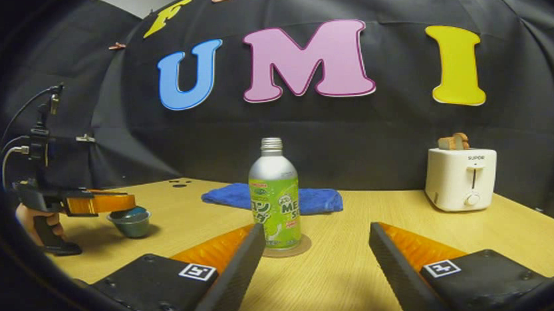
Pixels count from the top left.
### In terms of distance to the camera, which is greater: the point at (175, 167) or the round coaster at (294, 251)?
the point at (175, 167)

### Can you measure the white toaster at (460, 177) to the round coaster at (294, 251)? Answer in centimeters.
approximately 32.5 centimeters

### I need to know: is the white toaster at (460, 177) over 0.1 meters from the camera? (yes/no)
yes

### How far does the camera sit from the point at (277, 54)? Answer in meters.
approximately 0.533 meters

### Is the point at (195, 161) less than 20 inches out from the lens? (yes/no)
no

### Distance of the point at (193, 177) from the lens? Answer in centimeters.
approximately 73.3 centimeters

